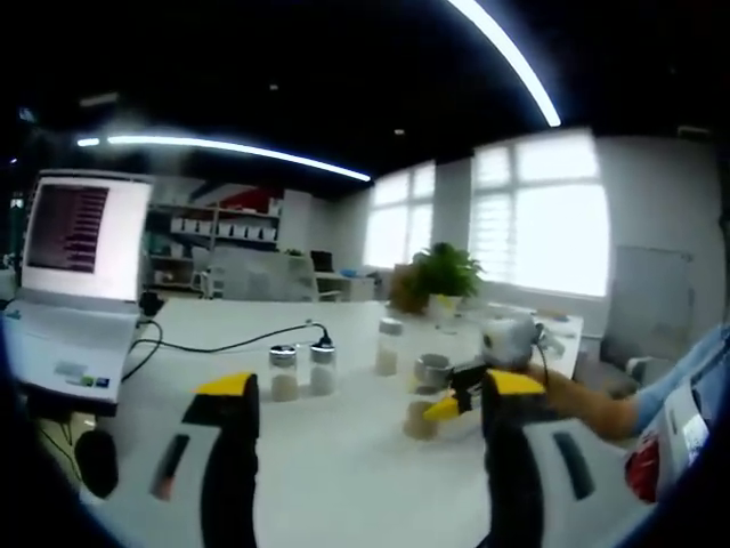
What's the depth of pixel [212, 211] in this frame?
4.035 meters
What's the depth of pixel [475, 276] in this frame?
1.092 meters
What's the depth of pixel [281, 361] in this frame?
0.342 meters
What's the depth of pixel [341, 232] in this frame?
5.340 meters
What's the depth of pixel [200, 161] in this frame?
3.735 meters
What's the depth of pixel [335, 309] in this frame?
1.166 meters
